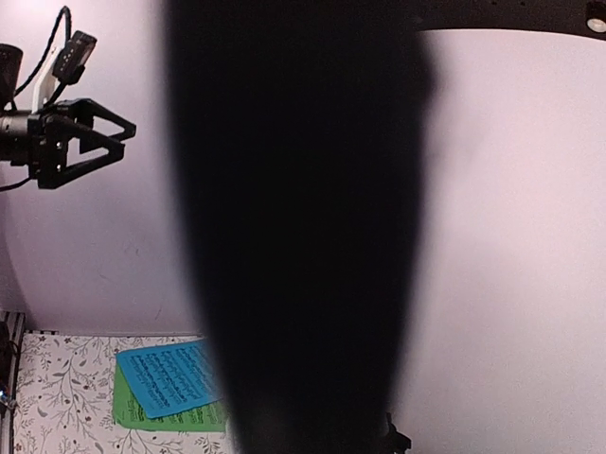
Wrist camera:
1. For this image, determine the depth of the surface at (88, 66). (Unit: cm) Answer in JSON.
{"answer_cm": 50.6}
2. From where this photo was taken, how far away is the surface at (526, 178), in cm? Answer in JSON.
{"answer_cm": 48.5}
3. What depth does the camera see the surface at (97, 428) at, in cm? Answer in JSON.
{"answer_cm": 40.9}
4. Please identify which of the surface at (97, 275) and the surface at (525, 190) is nearest the camera. Answer in JSON.
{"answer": "surface at (525, 190)"}
5. Checking: how far is the surface at (413, 340) from my camera right now, in cm? Answer in JSON.
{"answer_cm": 62.9}
6. From the camera, how far is the surface at (461, 440), in cm? Answer in JSON.
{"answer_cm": 49.5}
7. Please give distance of the surface at (88, 66) from the surface at (526, 178). (Unit: cm) Answer in JSON.
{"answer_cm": 88.2}
